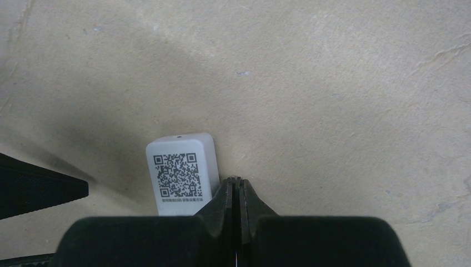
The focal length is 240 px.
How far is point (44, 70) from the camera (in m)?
0.149
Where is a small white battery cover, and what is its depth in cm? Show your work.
Location: (182, 163)
Edges: (152, 180), (217, 169)
Size in pixels = sqrt((217 - 152)^2 + (180 - 169)^2) = 66 px
Actual size ≈ 3.7 cm
Depth = focal length * actual size / size in pixels = 240 * 3.7 / 66 = 13.5 cm
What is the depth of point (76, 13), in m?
0.141
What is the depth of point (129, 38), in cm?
14.2
